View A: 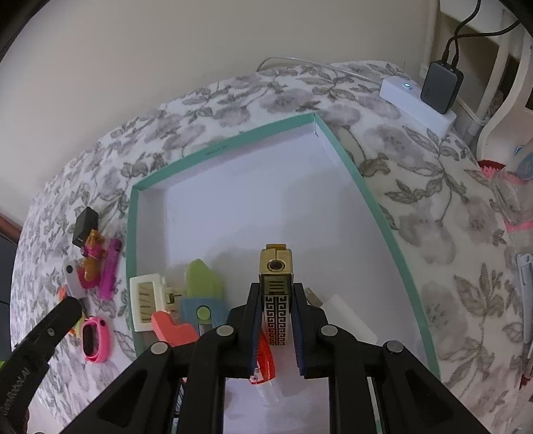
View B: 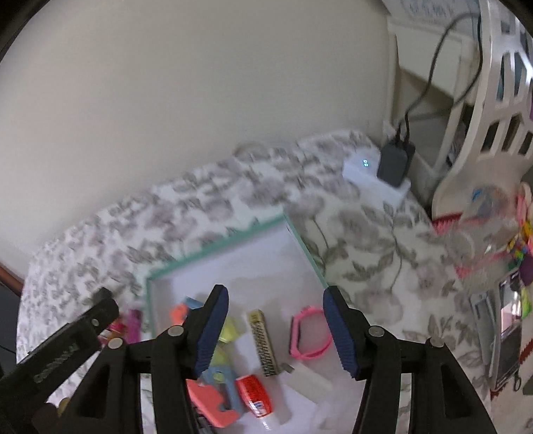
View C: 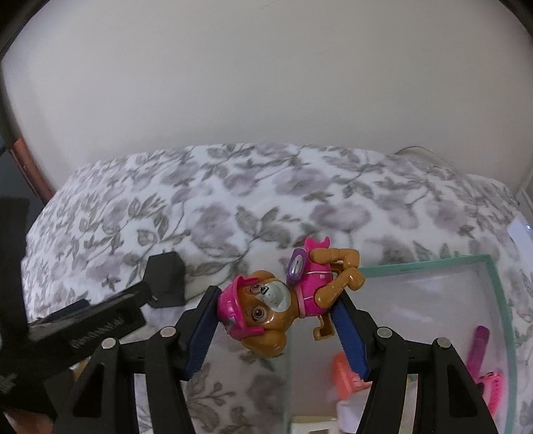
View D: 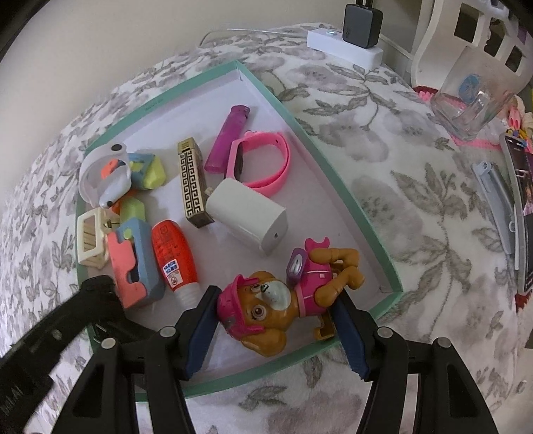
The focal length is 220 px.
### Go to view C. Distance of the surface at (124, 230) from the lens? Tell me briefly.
0.281 m or so.

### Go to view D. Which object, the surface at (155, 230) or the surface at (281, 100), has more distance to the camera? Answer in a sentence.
The surface at (281, 100) is further away.

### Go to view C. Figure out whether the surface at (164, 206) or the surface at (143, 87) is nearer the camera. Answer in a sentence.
The closer one is the surface at (164, 206).

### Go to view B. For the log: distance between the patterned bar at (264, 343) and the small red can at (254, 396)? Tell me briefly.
About 0.064 m, straight-line.

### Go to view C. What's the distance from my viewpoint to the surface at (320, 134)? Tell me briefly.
0.359 m.

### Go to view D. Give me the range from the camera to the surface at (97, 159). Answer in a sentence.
The camera is 0.130 m from the surface at (97, 159).

